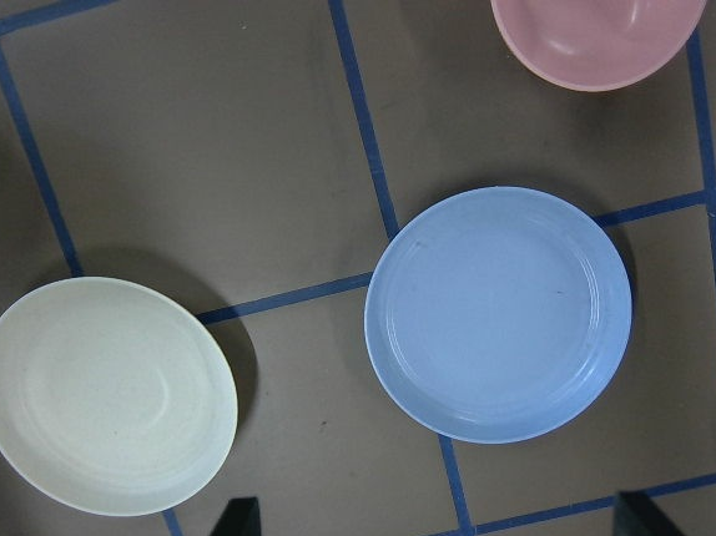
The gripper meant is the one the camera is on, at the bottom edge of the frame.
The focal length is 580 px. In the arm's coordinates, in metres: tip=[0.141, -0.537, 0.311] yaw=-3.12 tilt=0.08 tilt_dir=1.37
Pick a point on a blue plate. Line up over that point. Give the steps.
Blue plate: at (500, 302)
Spot straight below the gripper: (413, 307)
Error right in the picture ≈ 0.068 m
Error up in the picture ≈ 0.004 m
Picture right, in the arm's axes = (cos(yaw), sin(yaw)) = (cos(-3.12), sin(-3.12)) = (-1.000, -0.022)
Picture up, in the arm's axes = (-sin(yaw), cos(yaw)) = (0.022, -1.000)
Move = error right × picture right + error up × picture up = 0.068 × (-1.000, -0.022) + 0.004 × (0.022, -1.000) = (-0.068, -0.005) m
New position = tip + move = (0.141, -0.537) + (-0.068, -0.005) = (0.073, -0.542) m
Distance to move = √((-0.068)² + (-0.005)²) = 0.068 m
Lined up to begin with (within 0.02 m)? 0.068 ≥ 0.02, so no
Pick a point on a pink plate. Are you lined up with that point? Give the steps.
Pink plate: at (583, 44)
Spot straight below the gripper: (413, 307)
Error right in the picture ≈ 0.120 m
Error up in the picture ≈ 0.191 m
Picture right, in the arm's axes = (cos(yaw), sin(yaw)) = (cos(-3.12), sin(-3.12)) = (-1.000, -0.022)
Picture up, in the arm's axes = (-sin(yaw), cos(yaw)) = (0.022, -1.000)
Move = error right × picture right + error up × picture up = 0.120 × (-1.000, -0.022) + 0.191 × (0.022, -1.000) = (-0.116, -0.194) m
New position = tip + move = (0.141, -0.537) + (-0.116, -0.194) = (0.025, -0.731) m
Distance to move = √((-0.116)² + (-0.194)²) = 0.226 m
Lined up (within 0.02 m)? 0.226 ≥ 0.02, so no
